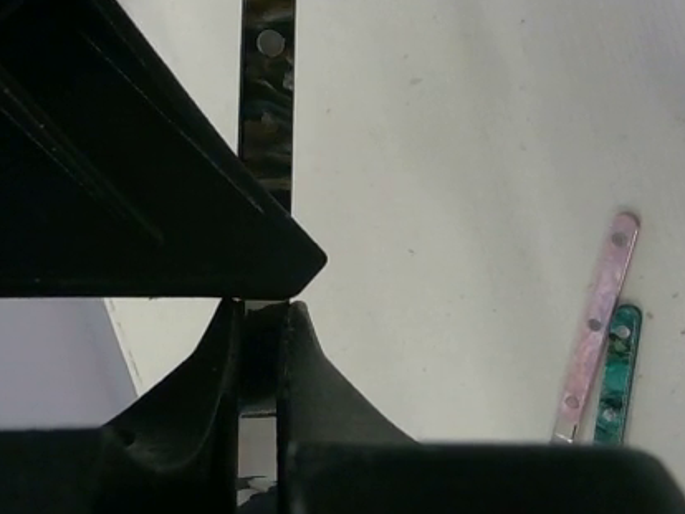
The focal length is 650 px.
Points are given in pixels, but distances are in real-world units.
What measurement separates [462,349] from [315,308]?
11.6cm

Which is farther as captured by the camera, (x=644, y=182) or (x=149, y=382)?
(x=644, y=182)

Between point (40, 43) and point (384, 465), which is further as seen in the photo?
point (40, 43)

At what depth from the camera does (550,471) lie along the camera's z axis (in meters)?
0.033

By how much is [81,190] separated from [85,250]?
0.011 meters

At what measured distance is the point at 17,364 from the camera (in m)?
0.625

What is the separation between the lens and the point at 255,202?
136 millimetres

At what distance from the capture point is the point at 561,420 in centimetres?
36.4

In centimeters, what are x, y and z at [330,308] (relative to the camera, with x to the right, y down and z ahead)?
(-0.9, 3.6, 45.4)

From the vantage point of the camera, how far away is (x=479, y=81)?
1.118ft

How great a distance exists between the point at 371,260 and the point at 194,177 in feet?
0.968

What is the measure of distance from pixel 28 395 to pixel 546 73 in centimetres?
56.3

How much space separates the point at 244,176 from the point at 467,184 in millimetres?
247

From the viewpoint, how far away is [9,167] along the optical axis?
11.2 cm

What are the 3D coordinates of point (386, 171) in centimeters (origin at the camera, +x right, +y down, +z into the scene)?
(2.6, -5.2, 39.3)

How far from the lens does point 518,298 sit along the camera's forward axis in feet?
1.189

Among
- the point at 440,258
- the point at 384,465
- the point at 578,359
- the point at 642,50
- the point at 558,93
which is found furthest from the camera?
the point at 440,258

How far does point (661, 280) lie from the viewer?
1.031 ft

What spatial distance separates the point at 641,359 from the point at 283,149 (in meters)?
0.254

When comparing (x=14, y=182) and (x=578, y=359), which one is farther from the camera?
(x=578, y=359)

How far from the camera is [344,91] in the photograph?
39.5cm

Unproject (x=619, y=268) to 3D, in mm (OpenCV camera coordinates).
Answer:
(134, 5, 322)

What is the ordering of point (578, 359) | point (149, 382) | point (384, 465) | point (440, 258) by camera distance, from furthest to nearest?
point (440, 258), point (578, 359), point (149, 382), point (384, 465)
